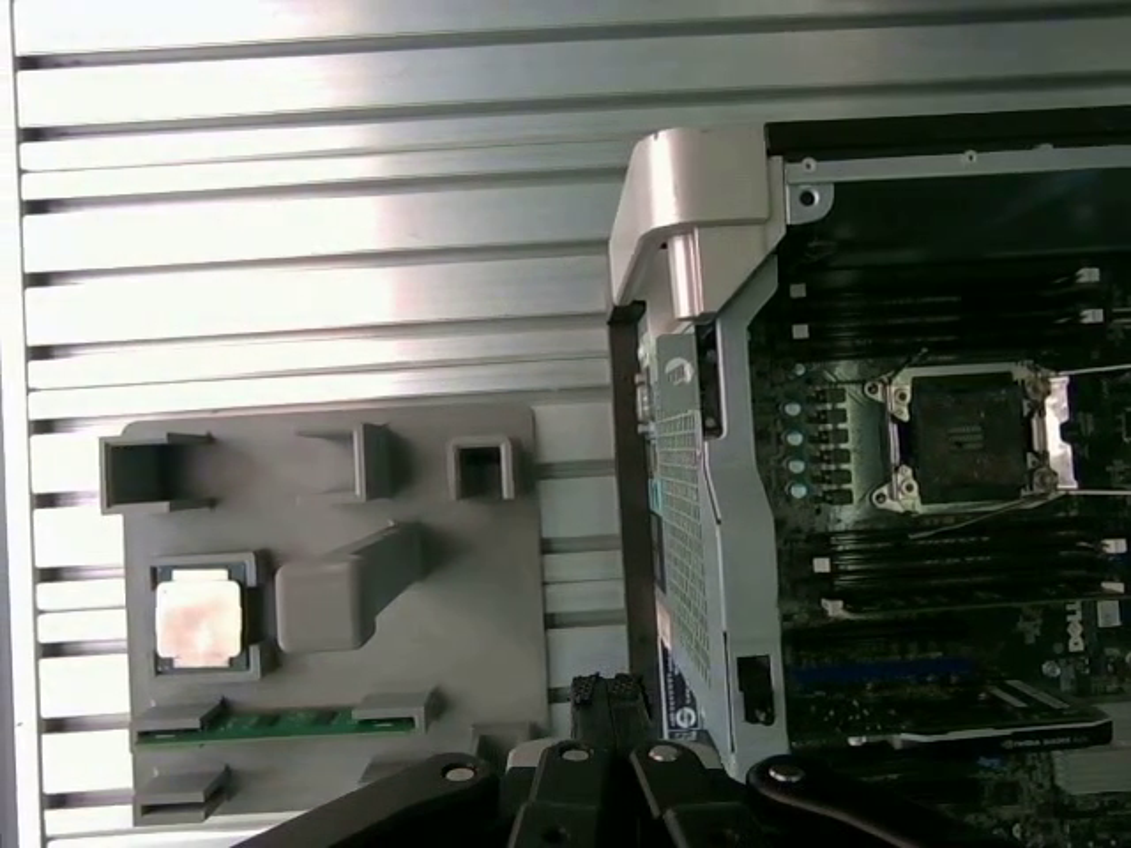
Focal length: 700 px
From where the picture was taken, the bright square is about 0.350 m away.
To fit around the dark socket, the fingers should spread 0.059 m.
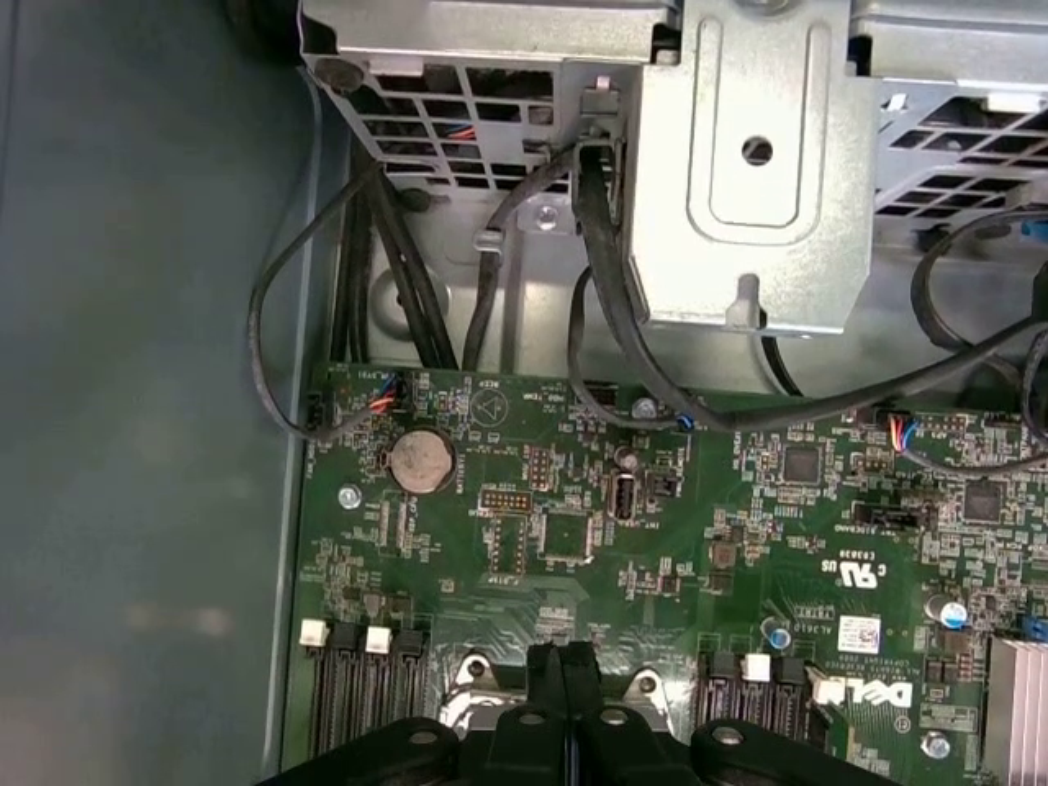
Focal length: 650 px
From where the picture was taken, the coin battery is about 0.209 m away.
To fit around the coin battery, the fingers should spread 0.022 m.
